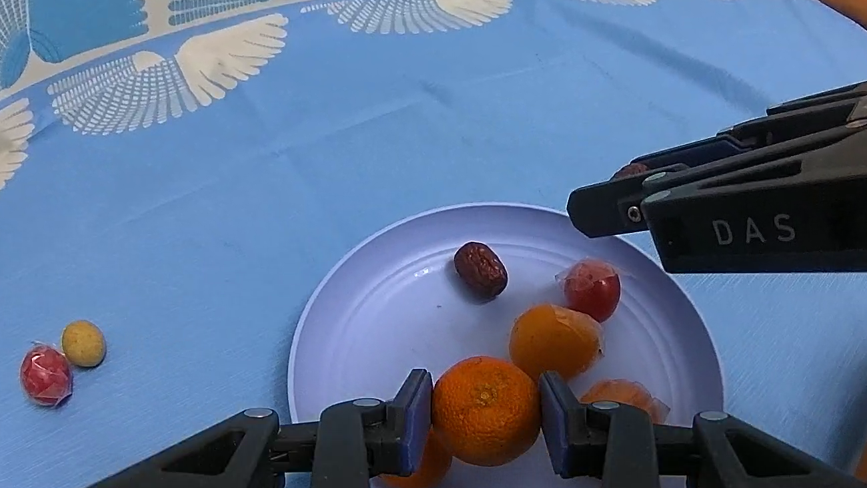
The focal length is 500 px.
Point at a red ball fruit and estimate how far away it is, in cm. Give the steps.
Position in the image: (589, 286)
Opposite edges: (565, 275), (619, 300)
Span in the image = sqrt((619 - 565)^2 + (300 - 275)^2) = 60 px
Actual span: about 3.1 cm
Distance from the camera = focal length * actual span / span in the image = 500 * 3.1 / 60 = 25.8 cm
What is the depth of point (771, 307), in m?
0.276
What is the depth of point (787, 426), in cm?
22.1
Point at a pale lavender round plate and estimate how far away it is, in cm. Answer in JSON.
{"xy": [393, 310], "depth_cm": 25.0}
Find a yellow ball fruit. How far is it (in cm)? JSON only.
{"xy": [82, 340], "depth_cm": 19.5}
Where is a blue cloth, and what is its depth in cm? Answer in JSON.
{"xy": [193, 235], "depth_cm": 27.5}
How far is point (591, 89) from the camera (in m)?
0.433
